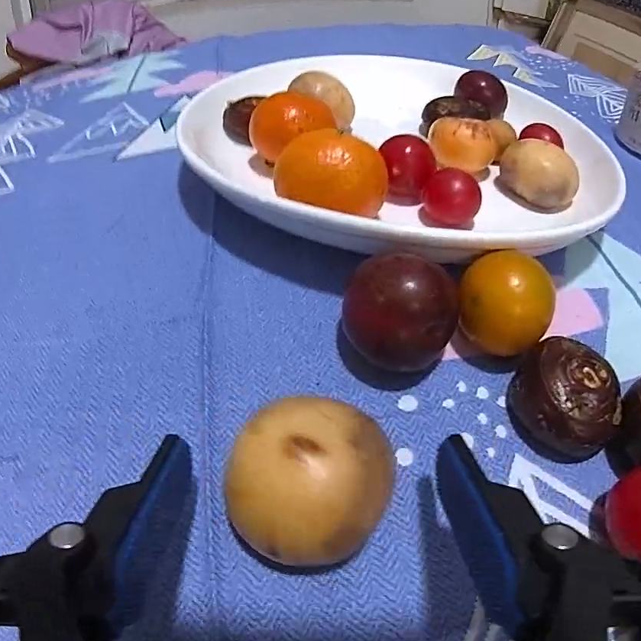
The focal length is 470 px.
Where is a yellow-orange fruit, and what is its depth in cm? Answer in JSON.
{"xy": [507, 303], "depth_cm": 14.7}
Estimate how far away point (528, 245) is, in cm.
16.0
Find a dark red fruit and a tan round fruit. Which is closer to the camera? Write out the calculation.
Dark red fruit: at (400, 312), depth ≈ 14.3 cm
Tan round fruit: at (310, 483), depth ≈ 10.0 cm
Compare the depths: 10.0 < 14.3
Closer to the camera: tan round fruit
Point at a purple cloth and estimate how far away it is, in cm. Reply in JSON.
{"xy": [91, 30], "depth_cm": 80.2}
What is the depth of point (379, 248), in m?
0.173
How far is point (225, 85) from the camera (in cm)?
27.9
